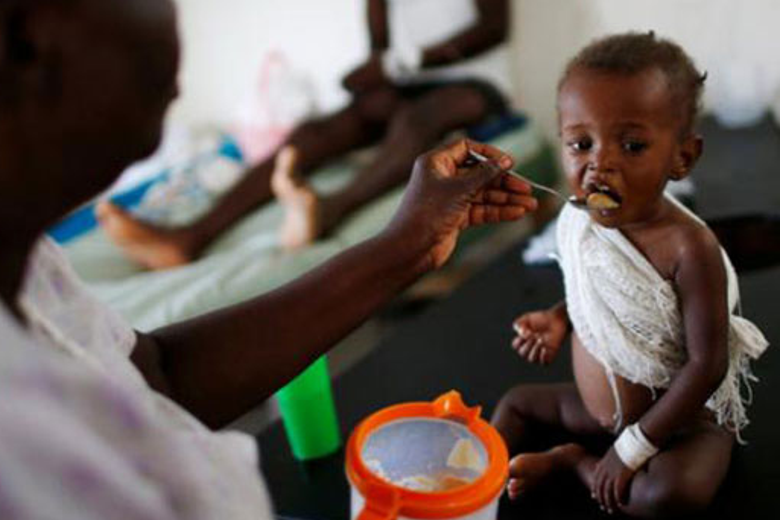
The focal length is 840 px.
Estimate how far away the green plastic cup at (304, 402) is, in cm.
112.1
